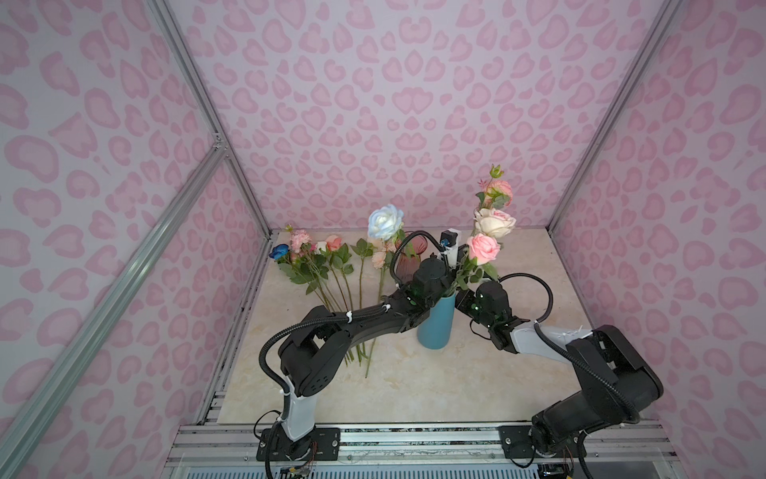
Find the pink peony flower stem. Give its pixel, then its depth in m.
(299, 238), 1.048 m
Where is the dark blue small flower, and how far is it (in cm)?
(280, 251), 107.3 cm
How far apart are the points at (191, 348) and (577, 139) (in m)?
1.34
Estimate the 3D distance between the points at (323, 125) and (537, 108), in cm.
65.8
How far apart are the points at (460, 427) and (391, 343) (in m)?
0.29
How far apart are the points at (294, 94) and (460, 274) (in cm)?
70.2
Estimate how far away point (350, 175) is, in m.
1.08
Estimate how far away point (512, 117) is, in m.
0.92
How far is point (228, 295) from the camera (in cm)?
101.5
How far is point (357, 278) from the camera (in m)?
1.08
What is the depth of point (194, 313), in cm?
84.2
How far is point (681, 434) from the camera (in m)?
0.72
